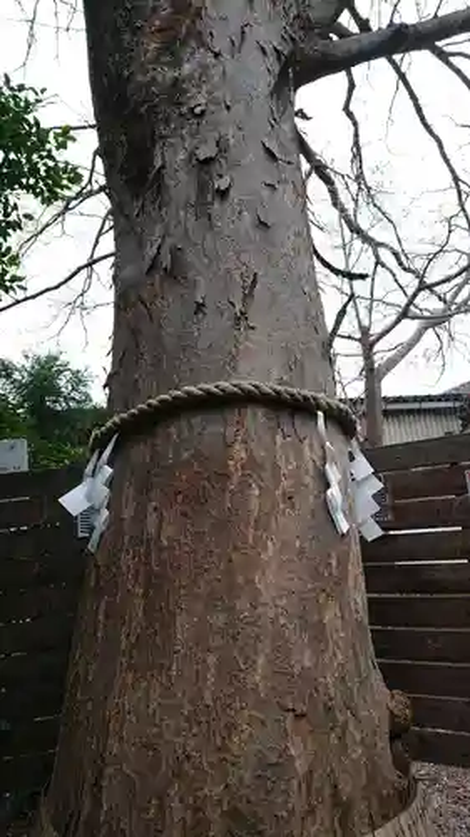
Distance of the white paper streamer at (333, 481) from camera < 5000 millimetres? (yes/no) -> Yes
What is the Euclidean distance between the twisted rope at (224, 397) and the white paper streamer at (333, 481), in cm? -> About 43.9 centimetres
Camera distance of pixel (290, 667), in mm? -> About 3156 millimetres
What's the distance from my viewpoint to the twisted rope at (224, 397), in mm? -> About 3357 millimetres
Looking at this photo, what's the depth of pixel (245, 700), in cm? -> About 310.3 centimetres
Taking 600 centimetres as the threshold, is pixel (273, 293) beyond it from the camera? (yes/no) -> No
